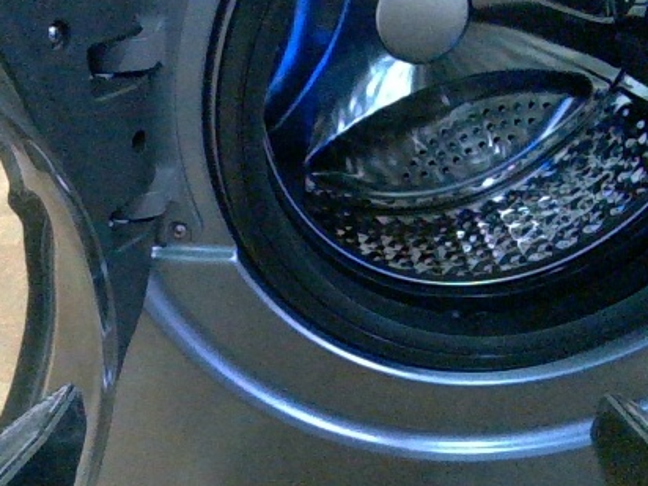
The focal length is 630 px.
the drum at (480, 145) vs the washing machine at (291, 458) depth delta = 148 millimeters
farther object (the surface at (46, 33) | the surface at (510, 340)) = the surface at (510, 340)
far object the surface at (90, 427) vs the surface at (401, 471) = the surface at (401, 471)
